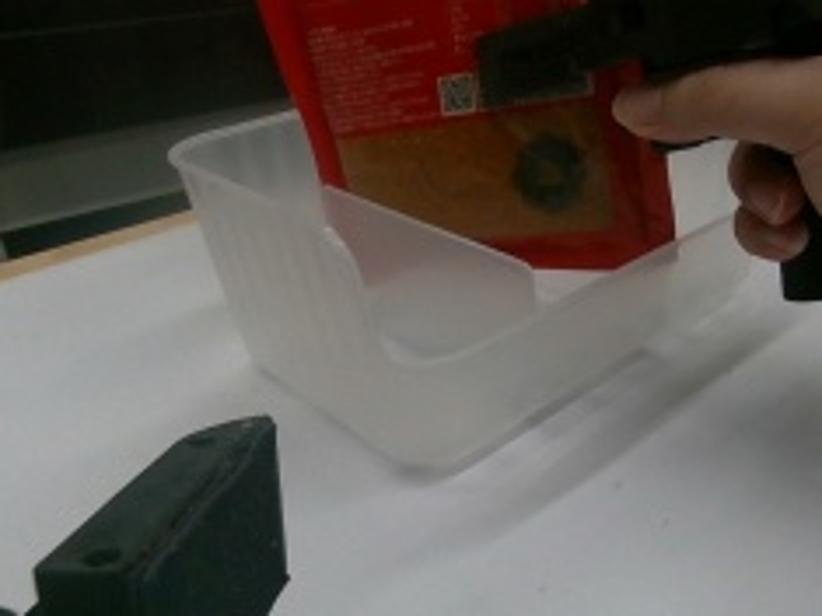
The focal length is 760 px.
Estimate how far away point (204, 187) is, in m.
0.260
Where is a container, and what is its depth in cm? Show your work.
Location: (411, 327)
Edges: (223, 280), (704, 315)
Span in the image = √((704 − 223)² + (315 − 280)²) = 482 px
Physical span ≈ 20.7 cm
Depth = focal length × physical span ÷ span in the image = 760 × 20.7 ÷ 482 = 32.6 cm
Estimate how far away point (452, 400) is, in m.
0.246
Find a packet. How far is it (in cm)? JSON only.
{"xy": [529, 176], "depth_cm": 28.8}
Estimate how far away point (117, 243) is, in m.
0.436
